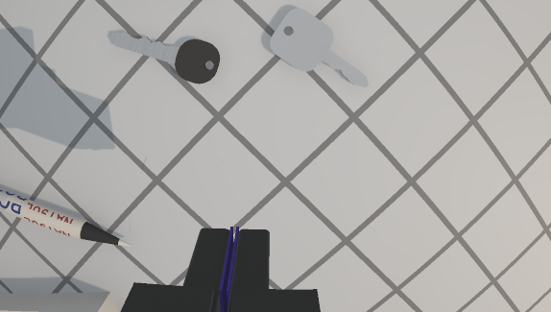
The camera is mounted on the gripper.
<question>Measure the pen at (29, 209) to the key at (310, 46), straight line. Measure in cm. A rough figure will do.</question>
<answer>16 cm</answer>
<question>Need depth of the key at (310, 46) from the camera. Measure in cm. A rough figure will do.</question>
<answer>17 cm</answer>
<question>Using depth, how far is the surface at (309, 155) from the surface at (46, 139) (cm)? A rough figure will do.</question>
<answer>13 cm</answer>
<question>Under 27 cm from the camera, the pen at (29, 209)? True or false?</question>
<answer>true</answer>
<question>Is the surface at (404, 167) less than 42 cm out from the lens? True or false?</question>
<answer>true</answer>
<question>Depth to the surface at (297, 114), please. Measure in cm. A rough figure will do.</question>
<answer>18 cm</answer>
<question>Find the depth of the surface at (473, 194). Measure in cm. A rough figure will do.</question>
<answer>19 cm</answer>
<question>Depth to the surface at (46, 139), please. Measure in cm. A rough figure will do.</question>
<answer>18 cm</answer>
